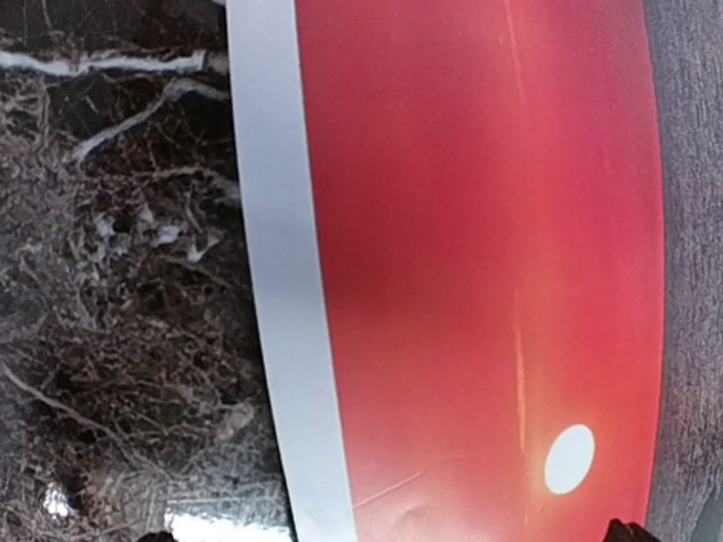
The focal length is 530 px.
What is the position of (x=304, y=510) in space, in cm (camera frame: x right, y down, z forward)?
(-1.6, 6.3, 12.8)

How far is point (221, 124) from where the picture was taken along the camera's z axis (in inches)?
4.53

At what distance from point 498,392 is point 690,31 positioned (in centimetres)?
16.9

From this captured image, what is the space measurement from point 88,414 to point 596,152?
0.164 m

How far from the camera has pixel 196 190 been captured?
0.115m

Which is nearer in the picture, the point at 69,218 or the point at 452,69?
the point at 69,218

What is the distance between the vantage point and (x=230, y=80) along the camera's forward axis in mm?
114

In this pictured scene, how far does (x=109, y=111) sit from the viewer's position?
105 millimetres

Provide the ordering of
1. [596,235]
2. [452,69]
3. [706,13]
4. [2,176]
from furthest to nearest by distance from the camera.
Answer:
[706,13] > [596,235] > [452,69] > [2,176]

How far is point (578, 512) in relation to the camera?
16.9 cm

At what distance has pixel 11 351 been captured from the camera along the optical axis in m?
0.101

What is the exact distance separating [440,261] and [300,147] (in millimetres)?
46

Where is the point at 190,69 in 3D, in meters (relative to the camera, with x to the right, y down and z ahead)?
(-0.039, -0.046, 0.111)

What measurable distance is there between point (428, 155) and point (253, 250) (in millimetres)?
50

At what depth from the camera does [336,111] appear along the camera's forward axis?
0.122m

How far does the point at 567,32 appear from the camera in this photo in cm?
14.7

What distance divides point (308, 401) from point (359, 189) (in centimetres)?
5.3

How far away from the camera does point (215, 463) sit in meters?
0.121

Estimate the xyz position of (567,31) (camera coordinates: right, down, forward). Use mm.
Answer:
(65, -77, 147)

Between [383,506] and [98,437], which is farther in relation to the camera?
[383,506]

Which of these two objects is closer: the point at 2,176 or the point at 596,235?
the point at 2,176

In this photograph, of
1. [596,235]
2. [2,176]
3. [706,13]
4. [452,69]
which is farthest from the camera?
[706,13]

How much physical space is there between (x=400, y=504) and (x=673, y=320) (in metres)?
0.126
